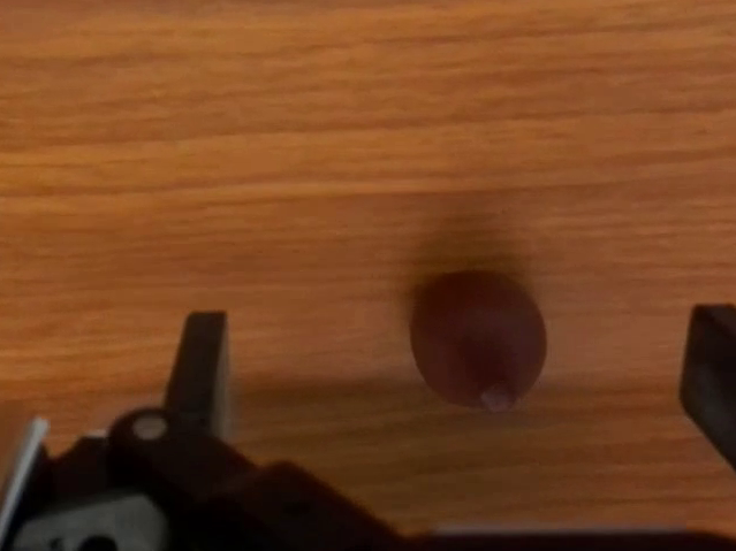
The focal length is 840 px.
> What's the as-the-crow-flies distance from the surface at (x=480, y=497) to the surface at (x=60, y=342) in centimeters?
12.3
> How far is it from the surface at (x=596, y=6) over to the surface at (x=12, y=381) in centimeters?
17.8
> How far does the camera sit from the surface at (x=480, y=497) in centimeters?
24.0
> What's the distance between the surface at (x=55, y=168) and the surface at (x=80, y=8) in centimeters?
4.0
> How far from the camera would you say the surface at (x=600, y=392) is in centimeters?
22.9
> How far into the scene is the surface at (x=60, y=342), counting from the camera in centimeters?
22.4
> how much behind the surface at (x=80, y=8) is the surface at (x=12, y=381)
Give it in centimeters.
3.5
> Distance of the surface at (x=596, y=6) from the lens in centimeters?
19.4
